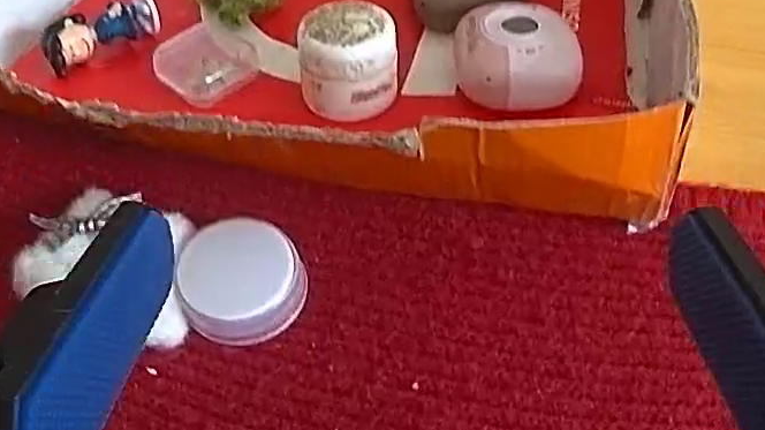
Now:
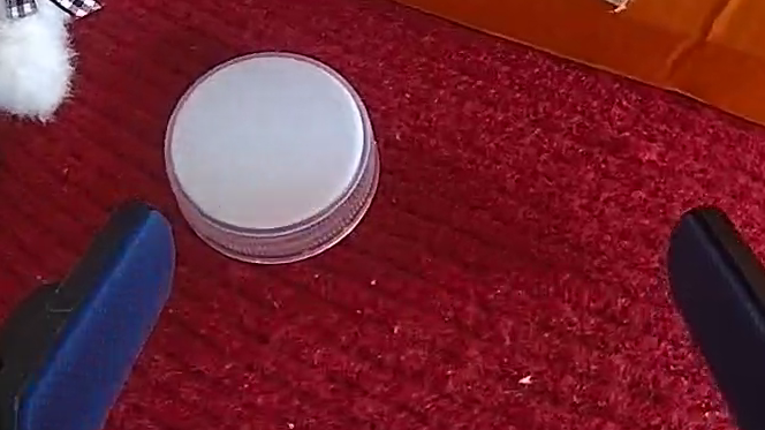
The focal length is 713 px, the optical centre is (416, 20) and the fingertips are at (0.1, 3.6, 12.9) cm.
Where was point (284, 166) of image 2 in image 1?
[247, 280]
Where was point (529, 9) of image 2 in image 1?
[382, 169]
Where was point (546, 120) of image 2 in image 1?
[409, 234]
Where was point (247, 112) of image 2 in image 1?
[219, 254]
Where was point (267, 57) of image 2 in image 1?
[228, 221]
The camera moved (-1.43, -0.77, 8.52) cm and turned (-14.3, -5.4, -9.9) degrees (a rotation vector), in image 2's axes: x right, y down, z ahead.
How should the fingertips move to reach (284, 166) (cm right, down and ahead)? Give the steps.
Same point in image 1: (247, 280)
Lens distortion: too large to triangulate
Depth by eye ~ 12.1 cm
Right of the camera = (x - centre x) * depth / focal length = (284 - 416) * 12.1 / 713 = -2.2 cm
Down from the camera = (y - centre y) * depth / focal length = (166 - 20) * 12.1 / 713 = 2.5 cm
Offset = (right, down, depth) - fingertips = (-2.2, 2.5, 12.1) - (0.1, 3.6, 12.9) = (-2.3, -1.1, -0.8) cm
Is that point where the fingertips would close? maybe
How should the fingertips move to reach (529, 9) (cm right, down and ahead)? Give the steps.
Same point in image 1: (382, 169)
Lens distortion: small
Without the rotation = (382, 169) rotated by (14.3, 5.4, 9.9) degrees = (440, -13)
Disparity in x = 440 - 529 = -89 px
Pixels from centre = 440 - 416 = 24 px
Depth = (focal length * move right - pixels from centre * move ahead) / disparity = (713 * (-1.43) - 24 * 8.52) / (-89) = (-1019.59 - 204.48) / (-89) = -1224.07 / (-89) = 13.8 cm
Right of the camera = (x - centre x) * depth / focal length = (529 - 416) * 13.8 / 713 = 2.2 cm
Down from the camera = (y - centre y) * depth / focal length = (9 - 20) * 13.8 / 713 = -0.2 cm
Offset = (right, down, depth) - fingertips = (2.2, -0.2, 13.8) - (0.1, 3.6, 12.9) = (2.1, -3.8, 0.9) cm
Is that point where the fingertips would close? no
